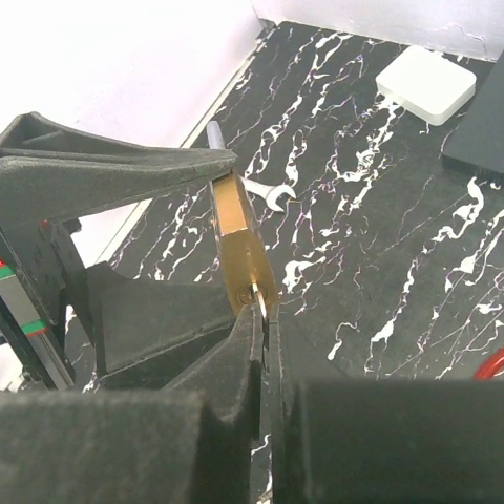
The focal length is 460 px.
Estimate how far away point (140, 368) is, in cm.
18.0
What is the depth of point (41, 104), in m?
0.547
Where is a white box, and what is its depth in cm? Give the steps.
Pixel: (424, 85)
Endpoints: (409, 110), (442, 57)
Span in pixels = sqrt((442 - 409)**2 + (110 - 57)**2) = 62 px
Real span ~ 7.7 cm
Depth = focal length * real span / span in pixels = 460 * 7.7 / 62 = 57.1 cm
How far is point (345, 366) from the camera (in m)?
0.469
